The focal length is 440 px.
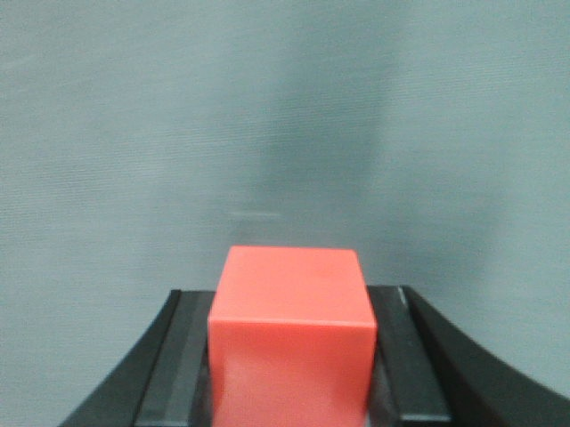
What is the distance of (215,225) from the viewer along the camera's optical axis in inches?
8.01

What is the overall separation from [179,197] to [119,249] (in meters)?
0.037

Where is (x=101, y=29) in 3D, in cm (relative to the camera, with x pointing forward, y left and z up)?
(19.9, 8.2, 7.6)

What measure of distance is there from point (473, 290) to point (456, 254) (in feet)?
0.058

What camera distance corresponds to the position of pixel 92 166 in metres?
0.205

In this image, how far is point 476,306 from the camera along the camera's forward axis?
19.9 centimetres

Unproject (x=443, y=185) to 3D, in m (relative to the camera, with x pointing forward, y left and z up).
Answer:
(0.198, -0.071, 0.006)

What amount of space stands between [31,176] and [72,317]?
0.226 ft

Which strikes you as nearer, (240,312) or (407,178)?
(240,312)

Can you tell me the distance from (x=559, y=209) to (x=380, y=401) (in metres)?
0.152

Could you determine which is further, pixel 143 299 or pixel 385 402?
pixel 143 299

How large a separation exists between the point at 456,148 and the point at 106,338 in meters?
0.184

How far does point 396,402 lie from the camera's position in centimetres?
9.0

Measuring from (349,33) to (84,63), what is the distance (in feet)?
0.395

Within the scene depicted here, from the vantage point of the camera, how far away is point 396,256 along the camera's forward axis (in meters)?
0.200

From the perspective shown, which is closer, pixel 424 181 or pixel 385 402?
pixel 385 402

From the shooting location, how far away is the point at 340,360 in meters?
0.091

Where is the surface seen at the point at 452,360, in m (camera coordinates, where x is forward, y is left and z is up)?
(0.081, -0.031, -0.030)

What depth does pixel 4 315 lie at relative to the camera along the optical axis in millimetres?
221

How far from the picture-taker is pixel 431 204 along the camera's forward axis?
0.652 feet

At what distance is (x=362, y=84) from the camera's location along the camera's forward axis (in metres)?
0.200
